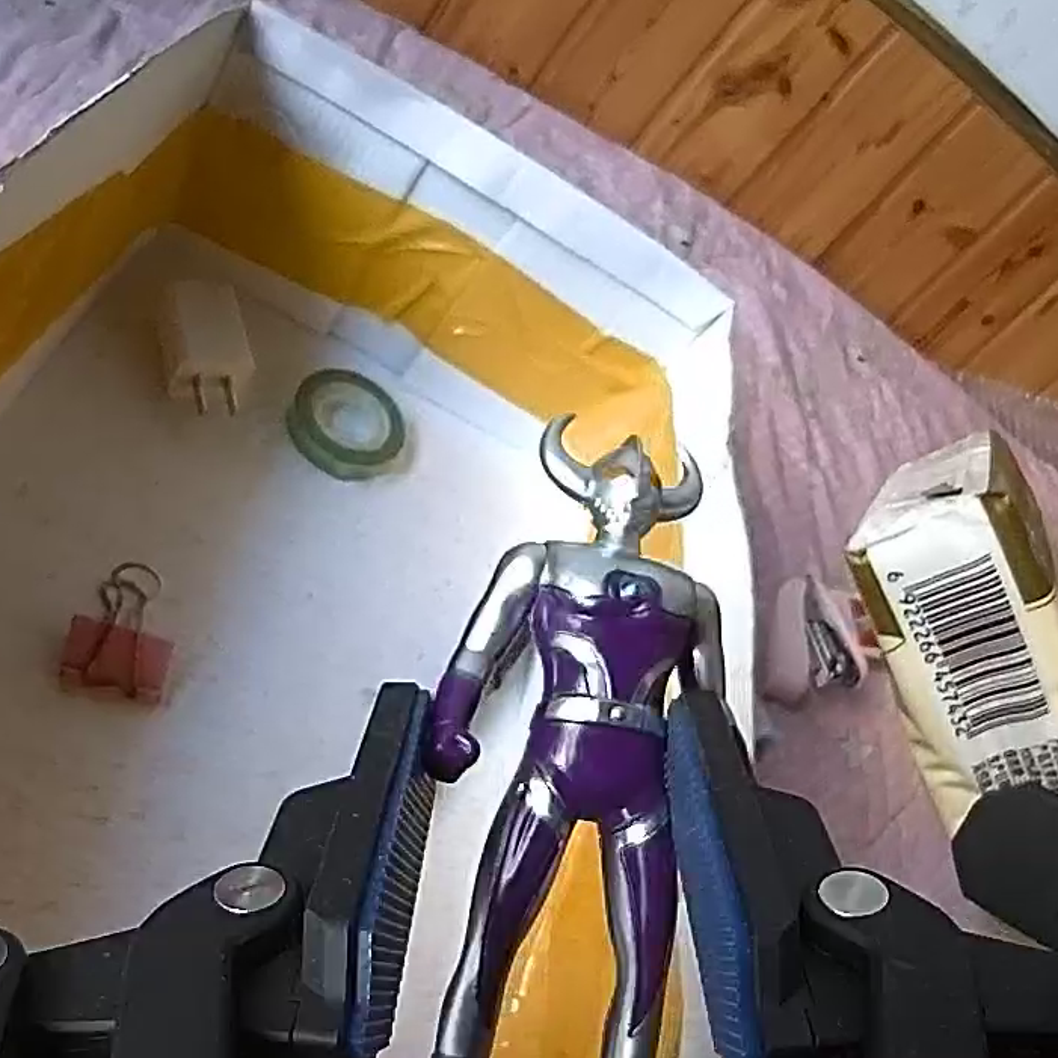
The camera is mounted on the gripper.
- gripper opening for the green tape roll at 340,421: 4.9 centimeters
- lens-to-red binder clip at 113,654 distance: 25.3 centimeters
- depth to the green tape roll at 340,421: 36.1 centimeters
